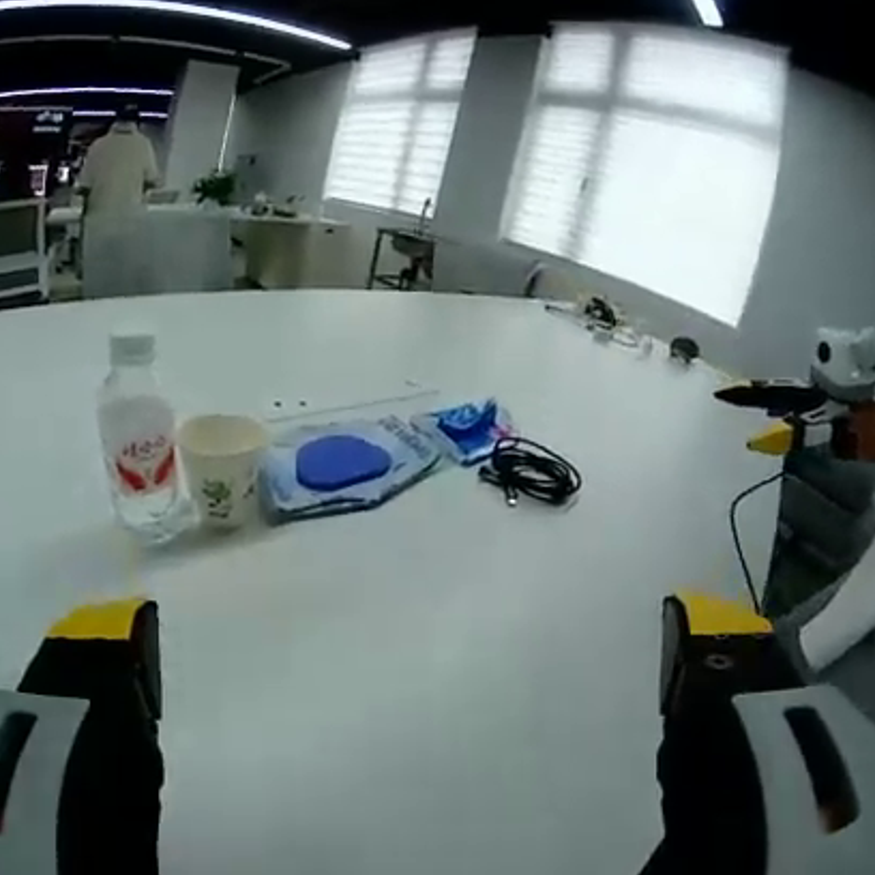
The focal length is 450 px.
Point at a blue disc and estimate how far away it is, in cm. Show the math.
Location: (337, 468)
Opposite edges: (297, 463), (391, 463)
Span in the image = 391 - 297 = 94 px
True span ≈ 10.3 cm
Distance = focal length · true span / span in the image = 450 · 10.3 / 94 = 49.3 cm
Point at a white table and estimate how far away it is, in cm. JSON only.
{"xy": [357, 627], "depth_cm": 30.3}
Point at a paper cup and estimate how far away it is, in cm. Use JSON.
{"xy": [224, 468], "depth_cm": 32.7}
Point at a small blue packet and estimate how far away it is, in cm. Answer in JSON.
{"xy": [466, 423], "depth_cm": 59.1}
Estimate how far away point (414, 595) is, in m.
0.343
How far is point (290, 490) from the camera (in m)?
0.414
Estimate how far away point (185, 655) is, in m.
0.241
